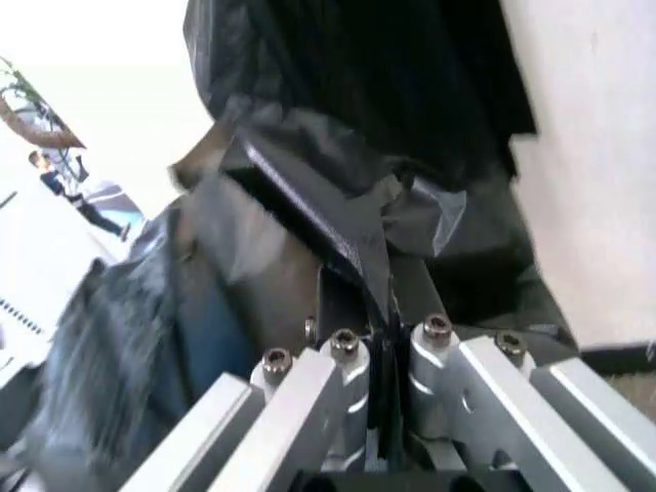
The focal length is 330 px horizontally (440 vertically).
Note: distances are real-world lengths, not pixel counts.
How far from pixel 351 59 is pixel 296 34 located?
0.059m

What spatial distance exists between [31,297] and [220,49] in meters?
1.146

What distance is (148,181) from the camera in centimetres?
66.3

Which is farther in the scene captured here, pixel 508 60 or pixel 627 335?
pixel 627 335

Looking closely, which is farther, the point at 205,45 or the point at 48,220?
the point at 48,220

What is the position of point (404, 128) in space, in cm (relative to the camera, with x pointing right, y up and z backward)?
(8.7, 9.8, -35.8)

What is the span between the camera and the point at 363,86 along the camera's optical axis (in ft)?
1.172

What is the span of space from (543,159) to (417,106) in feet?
0.596

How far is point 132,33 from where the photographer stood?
47.8 cm

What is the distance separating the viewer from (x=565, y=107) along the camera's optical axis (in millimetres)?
355

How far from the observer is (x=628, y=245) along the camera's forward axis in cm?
42.0

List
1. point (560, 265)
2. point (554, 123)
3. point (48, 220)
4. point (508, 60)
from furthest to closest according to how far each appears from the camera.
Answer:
1. point (48, 220)
2. point (560, 265)
3. point (554, 123)
4. point (508, 60)

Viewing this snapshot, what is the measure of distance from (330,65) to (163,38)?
27.3cm

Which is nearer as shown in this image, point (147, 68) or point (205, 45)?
point (205, 45)

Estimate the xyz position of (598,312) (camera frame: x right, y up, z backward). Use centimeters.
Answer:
(41.2, -7.0, -49.2)

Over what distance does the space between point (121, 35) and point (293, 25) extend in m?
0.314

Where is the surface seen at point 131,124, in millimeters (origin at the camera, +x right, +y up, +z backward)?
(-339, 166, -585)

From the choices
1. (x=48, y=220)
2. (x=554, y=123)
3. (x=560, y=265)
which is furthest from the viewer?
(x=48, y=220)

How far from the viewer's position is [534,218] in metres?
0.442

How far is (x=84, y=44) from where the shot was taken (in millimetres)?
515

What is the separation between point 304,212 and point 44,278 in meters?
1.350

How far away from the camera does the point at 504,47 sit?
28.2cm

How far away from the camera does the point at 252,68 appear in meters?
0.356
